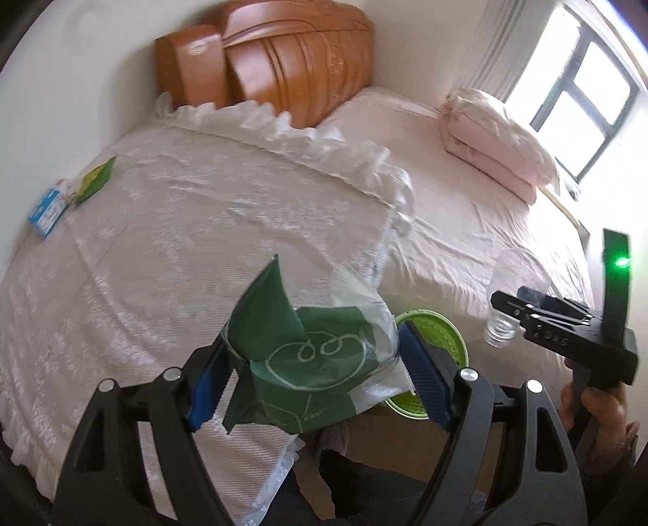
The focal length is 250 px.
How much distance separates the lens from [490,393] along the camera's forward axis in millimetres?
59

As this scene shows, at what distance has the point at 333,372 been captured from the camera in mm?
93

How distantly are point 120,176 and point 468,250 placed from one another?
3.137 ft

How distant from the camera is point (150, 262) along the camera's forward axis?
0.765 ft

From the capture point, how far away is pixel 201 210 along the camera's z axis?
275 millimetres

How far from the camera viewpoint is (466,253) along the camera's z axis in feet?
2.414

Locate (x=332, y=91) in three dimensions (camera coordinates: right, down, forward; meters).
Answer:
(0.058, -0.763, 0.910)

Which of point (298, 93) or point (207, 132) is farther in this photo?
point (298, 93)

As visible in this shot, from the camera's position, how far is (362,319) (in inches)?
4.15

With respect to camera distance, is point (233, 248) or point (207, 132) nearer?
point (233, 248)

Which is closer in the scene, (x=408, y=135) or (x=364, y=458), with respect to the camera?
(x=364, y=458)

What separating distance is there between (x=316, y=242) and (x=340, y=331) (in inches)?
6.99

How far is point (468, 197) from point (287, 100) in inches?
31.71

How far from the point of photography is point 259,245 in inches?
10.24

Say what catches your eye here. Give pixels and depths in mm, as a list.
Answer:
- green wrapper [300,360]: 96 mm
- bed [182,227]: 260 mm

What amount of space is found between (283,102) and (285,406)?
785 mm

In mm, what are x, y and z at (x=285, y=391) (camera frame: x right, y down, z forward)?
(-14, 52, 91)

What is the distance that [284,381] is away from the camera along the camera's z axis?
0.299 feet
